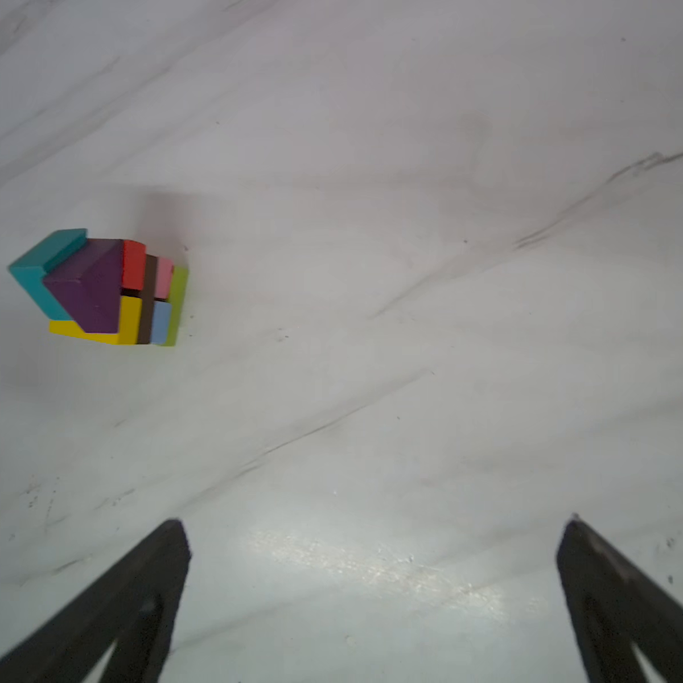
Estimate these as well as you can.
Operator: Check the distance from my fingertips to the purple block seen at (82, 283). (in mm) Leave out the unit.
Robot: 229
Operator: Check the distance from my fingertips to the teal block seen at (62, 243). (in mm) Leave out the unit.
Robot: 270
